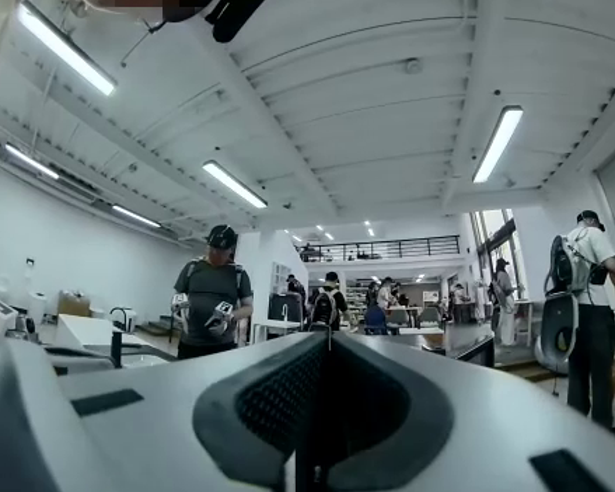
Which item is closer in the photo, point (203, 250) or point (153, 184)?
point (153, 184)

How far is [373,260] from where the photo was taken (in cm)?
489.3

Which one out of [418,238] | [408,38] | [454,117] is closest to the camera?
[408,38]

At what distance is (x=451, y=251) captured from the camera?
4409 mm

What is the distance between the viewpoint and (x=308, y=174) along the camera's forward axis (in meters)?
2.73

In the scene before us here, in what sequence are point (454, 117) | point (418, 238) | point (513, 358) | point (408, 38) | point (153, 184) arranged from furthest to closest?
point (418, 238)
point (153, 184)
point (513, 358)
point (454, 117)
point (408, 38)

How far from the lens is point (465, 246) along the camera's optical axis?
13.972 feet

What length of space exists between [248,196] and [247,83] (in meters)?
1.62

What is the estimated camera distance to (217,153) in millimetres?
2570

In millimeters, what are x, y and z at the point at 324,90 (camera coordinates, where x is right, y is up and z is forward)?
(120, 1369, 1588)

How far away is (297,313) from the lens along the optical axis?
403.6cm

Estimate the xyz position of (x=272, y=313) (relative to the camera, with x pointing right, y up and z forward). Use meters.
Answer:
(-0.676, -1.281, 3.993)

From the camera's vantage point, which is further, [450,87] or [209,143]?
[209,143]

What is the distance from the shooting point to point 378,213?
11.873ft

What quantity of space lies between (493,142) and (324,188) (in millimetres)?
2382

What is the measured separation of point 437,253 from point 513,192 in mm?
2239

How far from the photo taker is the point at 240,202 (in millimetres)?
3921

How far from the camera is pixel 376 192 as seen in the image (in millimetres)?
3255

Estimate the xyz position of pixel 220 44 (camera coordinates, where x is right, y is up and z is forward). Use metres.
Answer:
(-0.721, 1.520, 1.186)

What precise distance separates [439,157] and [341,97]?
1.50 metres

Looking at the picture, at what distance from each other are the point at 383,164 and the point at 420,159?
0.50 metres

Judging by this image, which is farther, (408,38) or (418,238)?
(418,238)

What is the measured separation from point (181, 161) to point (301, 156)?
1.80 m
